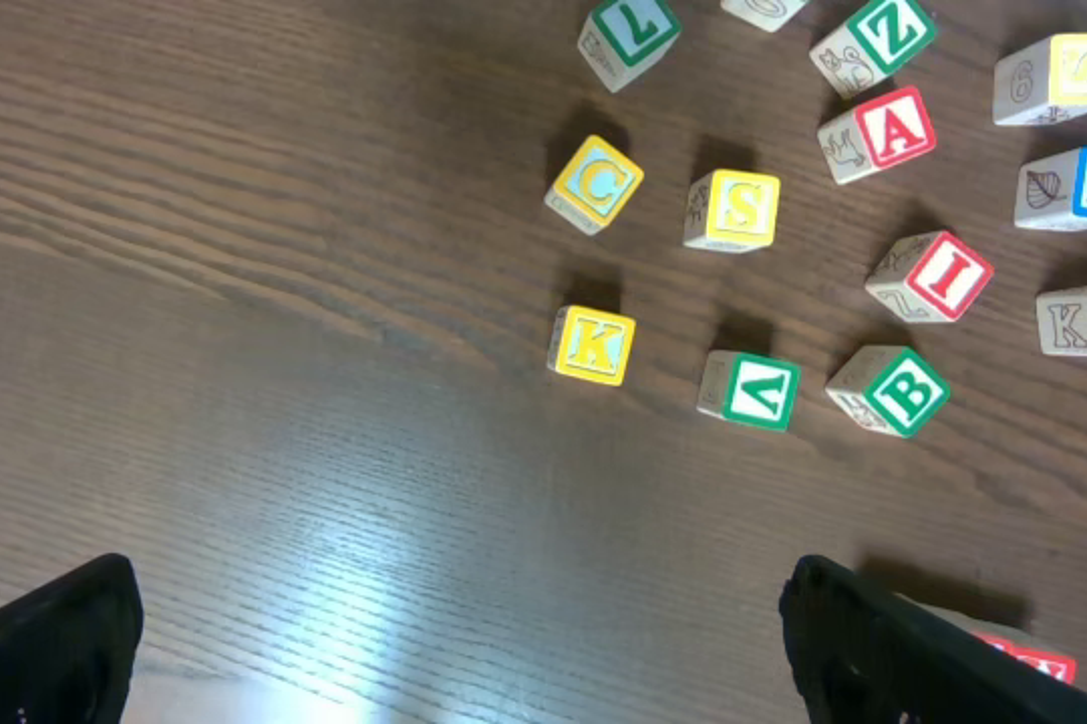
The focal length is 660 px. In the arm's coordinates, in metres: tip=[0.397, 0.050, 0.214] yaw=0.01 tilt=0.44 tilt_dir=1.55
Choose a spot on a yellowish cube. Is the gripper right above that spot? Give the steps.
Yellowish cube: pixel (592, 340)
Going straight down, the gripper lands at: (444, 423)
Gap right in the image ~ 0.064 m
Gap up in the image ~ 0.041 m
Image right, in the arm's axes = (cos(yaw), sin(yaw)) = (cos(0.01), sin(0.01)) = (1.000, 0.010)
Image up, in the arm's axes = (-sin(yaw), cos(yaw)) = (-0.010, 1.000)
Move = gap right * image right + gap up * image up = 0.064 * (1.000, 0.010) + 0.041 * (-0.010, 1.000) = (0.064, 0.042) m
Target = tip + move = (0.397, 0.050) + (0.064, 0.042) = (0.461, 0.092) m
Distance to move = sqrt(0.064**2 + 0.042**2) = 0.077 m
Lined up (within 0.02 m)? 0.077 >= 0.02, so no
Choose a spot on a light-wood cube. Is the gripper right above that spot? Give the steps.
Light-wood cube: pixel (1043, 89)
Going straight down, the gripper lands at: (444, 423)
Gap right in the image ~ 0.260 m
Gap up in the image ~ 0.153 m
Image right, in the arm's axes = (cos(yaw), sin(yaw)) = (cos(0.01), sin(0.01)) = (1.000, 0.010)
Image up, in the arm's axes = (-sin(yaw), cos(yaw)) = (-0.010, 1.000)
Move = gap right * image right + gap up * image up = 0.260 * (1.000, 0.010) + 0.153 * (-0.010, 1.000) = (0.258, 0.156) m
Target = tip + move = (0.397, 0.050) + (0.258, 0.156) = (0.655, 0.206) m
Distance to move = sqrt(0.258**2 + 0.156**2) = 0.301 m
Lined up (within 0.02 m)? 0.301 >= 0.02, so no
